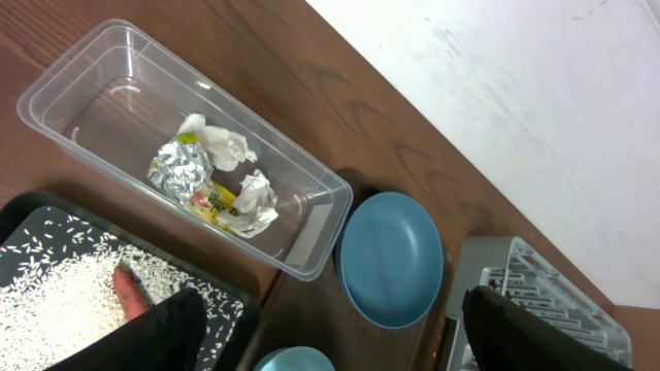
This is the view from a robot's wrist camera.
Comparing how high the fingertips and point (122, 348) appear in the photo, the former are higher.
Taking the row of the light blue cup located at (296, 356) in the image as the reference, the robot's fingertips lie above it.
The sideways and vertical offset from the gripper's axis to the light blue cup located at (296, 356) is 43 mm to the left and 292 mm down.
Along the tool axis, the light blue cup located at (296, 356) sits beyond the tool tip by 203 mm.
